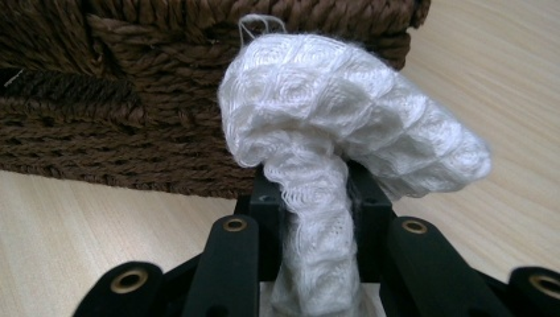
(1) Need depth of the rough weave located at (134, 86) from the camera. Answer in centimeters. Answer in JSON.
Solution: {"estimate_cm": 9.8}
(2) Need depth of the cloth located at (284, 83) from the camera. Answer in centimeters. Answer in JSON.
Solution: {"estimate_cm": 6.4}
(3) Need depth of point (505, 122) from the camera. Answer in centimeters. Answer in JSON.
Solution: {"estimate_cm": 20.1}
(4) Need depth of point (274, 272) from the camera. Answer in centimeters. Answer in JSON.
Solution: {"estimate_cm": 7.7}
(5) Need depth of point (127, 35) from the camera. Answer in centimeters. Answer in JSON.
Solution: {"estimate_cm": 7.9}
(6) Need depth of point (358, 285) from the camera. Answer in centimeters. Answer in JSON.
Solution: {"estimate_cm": 6.9}
